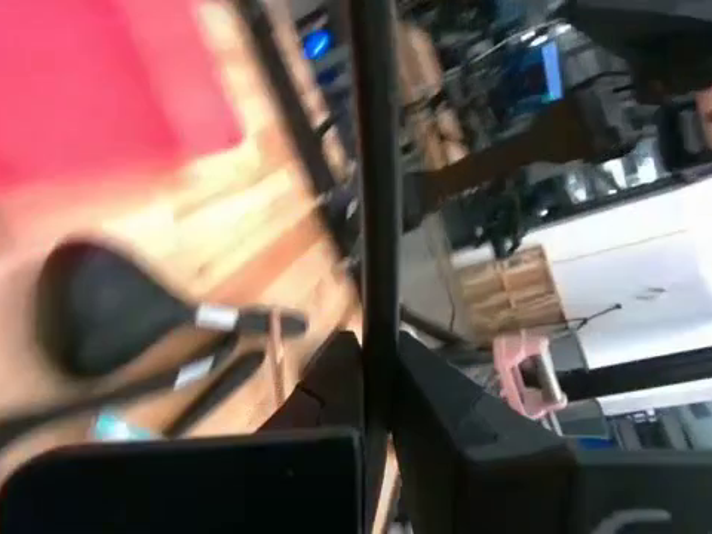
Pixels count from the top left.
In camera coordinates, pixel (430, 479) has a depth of 2.8 in.
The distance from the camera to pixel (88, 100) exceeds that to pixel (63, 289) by 3.6 in.
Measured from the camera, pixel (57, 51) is 14.5 in away.
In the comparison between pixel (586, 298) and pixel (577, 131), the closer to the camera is pixel (577, 131).
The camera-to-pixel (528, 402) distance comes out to 27.7 in.
